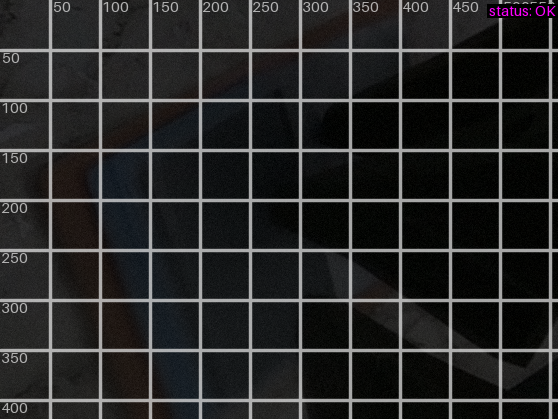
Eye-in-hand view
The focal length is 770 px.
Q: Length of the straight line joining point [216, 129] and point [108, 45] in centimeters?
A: 4.1cm
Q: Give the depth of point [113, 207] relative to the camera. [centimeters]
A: 20.9cm
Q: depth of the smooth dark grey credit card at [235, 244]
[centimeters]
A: 24.1cm
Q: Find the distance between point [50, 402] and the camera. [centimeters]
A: 21.6cm
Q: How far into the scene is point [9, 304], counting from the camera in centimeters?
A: 20.2cm
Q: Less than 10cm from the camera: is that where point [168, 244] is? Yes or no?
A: no
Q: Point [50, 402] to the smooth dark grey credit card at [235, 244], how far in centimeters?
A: 7.4cm
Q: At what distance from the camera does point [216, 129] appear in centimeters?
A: 23.0cm
